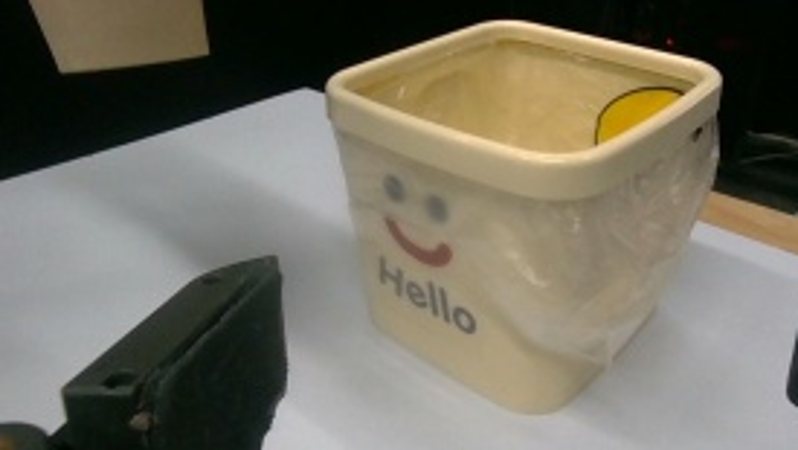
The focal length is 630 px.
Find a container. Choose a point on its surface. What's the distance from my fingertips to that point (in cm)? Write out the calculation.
Where the fingertips would meet: at (524, 300), depth ≈ 11.2 cm
Container: at (515, 207), depth ≈ 25.4 cm
Forward = object depth − fingertip depth = 25.4 − 11.2 = 14.2 cm
Right of the fingertips ≈ 0.7 cm
Down from the fingertips ≈ -2.9 cm
Straight-line distance = √(forward² + right² + down²) = √(14.2² + 0.7² + (-2.9)²) = 14.5 cm
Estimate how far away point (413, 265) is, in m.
0.319
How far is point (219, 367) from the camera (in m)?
0.073
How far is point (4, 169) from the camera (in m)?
0.651
